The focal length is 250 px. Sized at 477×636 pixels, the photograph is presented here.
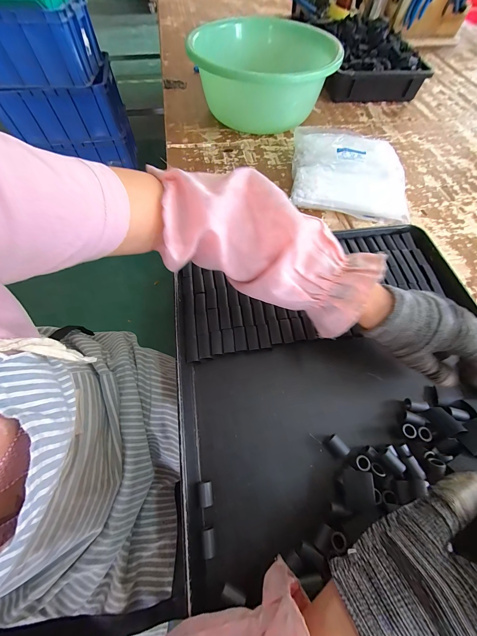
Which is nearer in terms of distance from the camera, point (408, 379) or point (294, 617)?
point (294, 617)

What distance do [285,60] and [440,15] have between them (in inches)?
30.09

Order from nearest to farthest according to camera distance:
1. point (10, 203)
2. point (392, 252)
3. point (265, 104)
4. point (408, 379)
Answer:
1. point (10, 203)
2. point (408, 379)
3. point (392, 252)
4. point (265, 104)

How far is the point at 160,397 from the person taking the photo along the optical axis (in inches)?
14.90

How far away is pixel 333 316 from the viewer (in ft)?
0.791

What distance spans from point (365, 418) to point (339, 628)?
177 mm

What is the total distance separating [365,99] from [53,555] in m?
1.070

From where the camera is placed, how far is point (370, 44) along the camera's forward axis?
0.656 m

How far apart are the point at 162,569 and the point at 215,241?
43.0 centimetres

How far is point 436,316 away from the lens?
0.739 feet

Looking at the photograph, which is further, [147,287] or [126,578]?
[147,287]

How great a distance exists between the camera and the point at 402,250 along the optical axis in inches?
15.09

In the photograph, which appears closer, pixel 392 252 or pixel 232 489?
pixel 232 489

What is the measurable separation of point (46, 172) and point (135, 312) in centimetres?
120.8

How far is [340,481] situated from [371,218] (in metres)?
0.410

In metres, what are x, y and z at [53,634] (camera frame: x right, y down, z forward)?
(-0.213, 0.363, 0.283)

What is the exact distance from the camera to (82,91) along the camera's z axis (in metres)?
1.273

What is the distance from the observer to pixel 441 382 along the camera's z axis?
24.9cm

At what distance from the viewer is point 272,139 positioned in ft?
1.838

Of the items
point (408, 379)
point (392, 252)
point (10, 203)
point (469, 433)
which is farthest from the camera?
point (392, 252)

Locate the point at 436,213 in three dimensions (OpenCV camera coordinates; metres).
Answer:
(0.361, -0.191, 0.450)

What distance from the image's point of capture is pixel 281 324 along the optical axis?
31.6 cm

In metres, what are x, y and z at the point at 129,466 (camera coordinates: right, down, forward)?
(-0.150, 0.203, 0.336)
